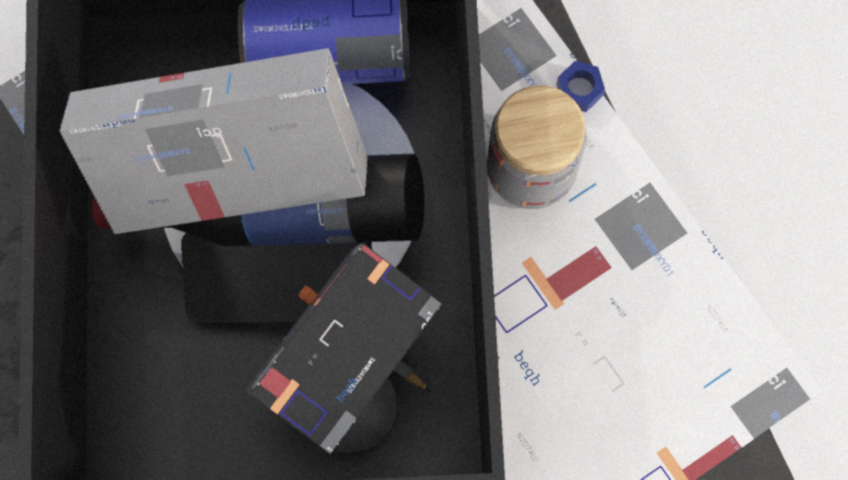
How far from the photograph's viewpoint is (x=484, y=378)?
1.054 metres

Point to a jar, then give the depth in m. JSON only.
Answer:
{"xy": [536, 147], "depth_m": 1.133}

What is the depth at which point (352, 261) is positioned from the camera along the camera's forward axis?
104.2cm

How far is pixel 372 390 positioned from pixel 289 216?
5.55 inches

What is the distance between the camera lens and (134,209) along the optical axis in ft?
3.563

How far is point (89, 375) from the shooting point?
1.188m

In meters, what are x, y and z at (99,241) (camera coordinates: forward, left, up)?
(1.213, 0.242, -0.001)

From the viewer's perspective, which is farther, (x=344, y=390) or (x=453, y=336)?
(x=453, y=336)

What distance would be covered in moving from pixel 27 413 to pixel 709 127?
1.139 m

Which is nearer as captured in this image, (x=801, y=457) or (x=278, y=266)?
(x=278, y=266)

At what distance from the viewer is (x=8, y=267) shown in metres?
1.212

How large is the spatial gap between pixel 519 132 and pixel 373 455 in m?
0.255

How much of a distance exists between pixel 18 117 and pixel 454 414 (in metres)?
0.403

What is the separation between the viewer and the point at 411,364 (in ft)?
3.901

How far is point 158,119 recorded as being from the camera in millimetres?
1028

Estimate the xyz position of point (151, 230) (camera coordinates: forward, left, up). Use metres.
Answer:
(1.215, 0.204, 0.007)

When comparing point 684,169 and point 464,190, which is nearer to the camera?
point 464,190

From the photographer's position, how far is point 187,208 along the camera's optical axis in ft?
3.557
